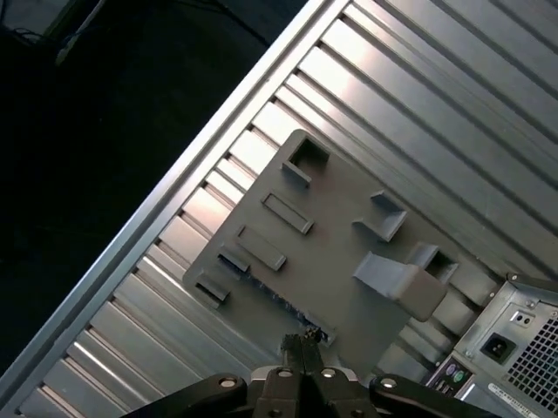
Q1. Estimate how far from the lens the flat grey plastic fixture plate near x=331, y=261 is. Round it.
A1. 36 cm.

Q2. What distance separates point x=76, y=292 from the camera? Round it.
A2. 37 cm.

Q3. How much distance separates the camera from point x=452, y=136? Round it.
A3. 37 cm.

